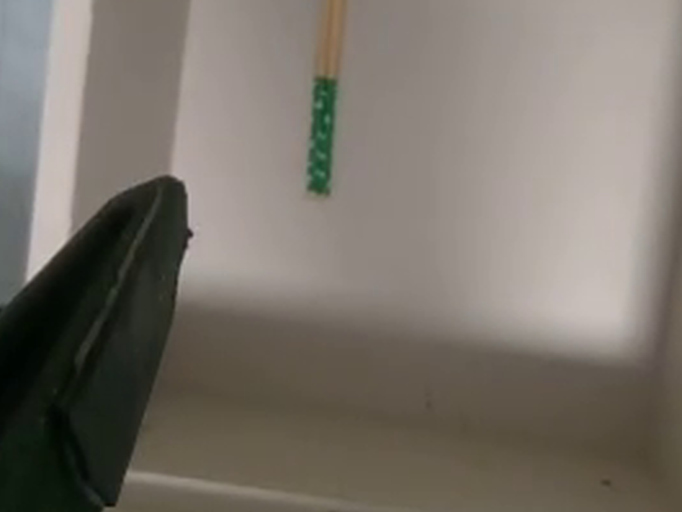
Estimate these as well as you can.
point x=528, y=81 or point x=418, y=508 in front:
point x=418, y=508
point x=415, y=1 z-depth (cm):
49.5
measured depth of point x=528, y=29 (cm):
48.5
